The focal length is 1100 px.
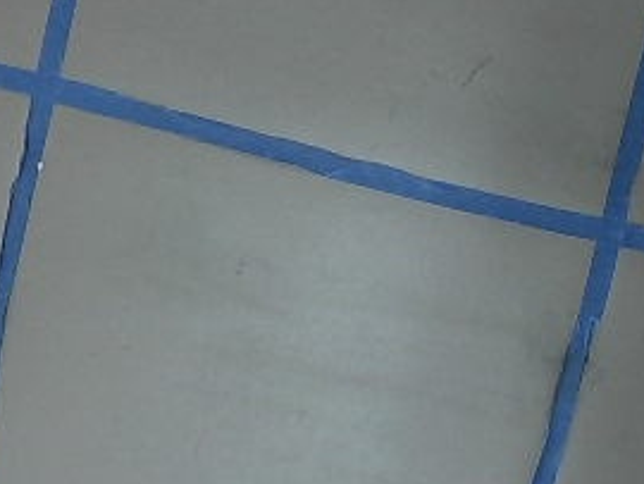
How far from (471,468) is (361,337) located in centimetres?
7.3

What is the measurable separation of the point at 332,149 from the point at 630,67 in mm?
127

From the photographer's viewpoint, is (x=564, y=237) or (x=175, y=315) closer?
(x=564, y=237)

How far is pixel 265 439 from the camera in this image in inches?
18.89

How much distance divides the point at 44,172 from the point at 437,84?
16.8cm

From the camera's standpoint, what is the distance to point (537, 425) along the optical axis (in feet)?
1.51

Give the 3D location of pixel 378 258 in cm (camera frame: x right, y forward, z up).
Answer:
(2.3, 46.1, -0.7)

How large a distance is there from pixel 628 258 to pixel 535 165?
0.06m

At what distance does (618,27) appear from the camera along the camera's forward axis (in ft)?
1.42

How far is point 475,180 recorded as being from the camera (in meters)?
0.45

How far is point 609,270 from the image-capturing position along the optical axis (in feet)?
1.47

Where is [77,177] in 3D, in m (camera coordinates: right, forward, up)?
(-0.100, 0.477, 0.027)

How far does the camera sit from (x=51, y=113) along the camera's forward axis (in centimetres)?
47.5

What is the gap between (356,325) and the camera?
467 mm

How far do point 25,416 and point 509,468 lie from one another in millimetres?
207

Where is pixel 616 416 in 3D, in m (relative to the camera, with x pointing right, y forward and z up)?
(0.123, 0.455, -0.073)

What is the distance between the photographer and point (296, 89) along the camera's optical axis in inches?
17.99

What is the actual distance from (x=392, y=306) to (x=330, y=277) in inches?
1.12

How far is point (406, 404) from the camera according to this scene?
0.47 m
